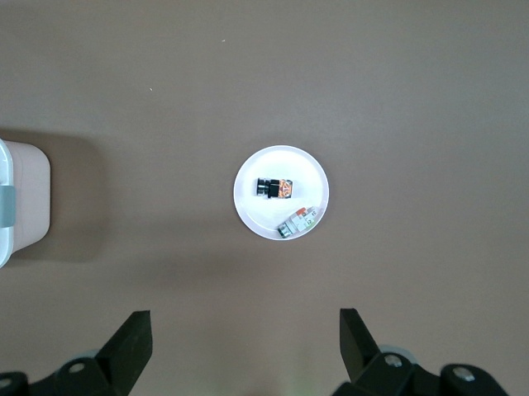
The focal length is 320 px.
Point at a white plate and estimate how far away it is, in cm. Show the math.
Location: (261, 214)
Edge pixels: (234, 192), (328, 192)
Span in pixels = 328 - 234 = 94 px
True span ~ 18.4 cm
Distance = focal length * true span / span in pixels = 320 * 18.4 / 94 = 62.6 cm
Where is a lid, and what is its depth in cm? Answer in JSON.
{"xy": [6, 161], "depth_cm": 48.5}
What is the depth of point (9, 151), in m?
0.495
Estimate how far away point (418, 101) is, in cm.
61.6
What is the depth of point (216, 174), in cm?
63.5
